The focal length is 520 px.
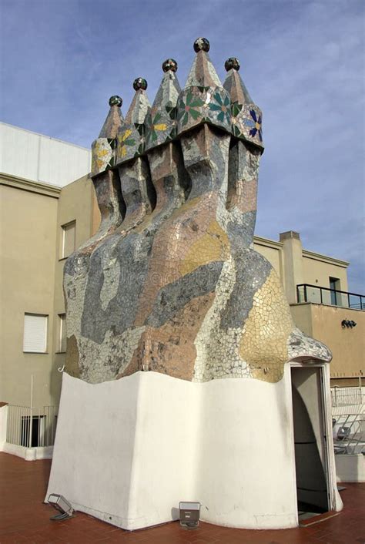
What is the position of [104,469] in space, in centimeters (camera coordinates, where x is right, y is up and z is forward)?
(-114, -287, 754)

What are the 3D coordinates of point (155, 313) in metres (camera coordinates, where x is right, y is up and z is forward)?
(-0.40, -0.62, 7.79)

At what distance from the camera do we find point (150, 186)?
9805mm

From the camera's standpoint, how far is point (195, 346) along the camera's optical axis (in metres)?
7.76

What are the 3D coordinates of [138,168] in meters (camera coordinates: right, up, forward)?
(-0.81, 1.93, 9.70)

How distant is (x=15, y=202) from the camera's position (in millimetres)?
17938

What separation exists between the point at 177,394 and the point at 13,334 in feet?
36.2

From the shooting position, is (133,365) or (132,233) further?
(132,233)

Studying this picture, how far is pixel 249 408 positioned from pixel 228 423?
37 centimetres

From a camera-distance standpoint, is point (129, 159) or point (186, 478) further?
point (129, 159)

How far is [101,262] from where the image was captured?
29.9 ft

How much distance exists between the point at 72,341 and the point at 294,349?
157 inches

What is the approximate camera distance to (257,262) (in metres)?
8.04

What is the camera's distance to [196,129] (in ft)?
28.0

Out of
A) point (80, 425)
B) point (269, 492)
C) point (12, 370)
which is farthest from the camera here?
point (12, 370)

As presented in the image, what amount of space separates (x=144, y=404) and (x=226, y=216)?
3.32m

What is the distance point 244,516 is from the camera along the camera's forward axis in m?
6.95

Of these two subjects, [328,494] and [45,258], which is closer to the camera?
[328,494]

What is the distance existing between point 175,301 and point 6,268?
11115 mm

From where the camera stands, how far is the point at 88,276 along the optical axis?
9359mm

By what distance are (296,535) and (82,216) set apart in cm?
1284

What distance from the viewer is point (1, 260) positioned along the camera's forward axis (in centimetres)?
1725

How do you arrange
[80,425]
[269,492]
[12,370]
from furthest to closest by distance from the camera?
[12,370], [80,425], [269,492]
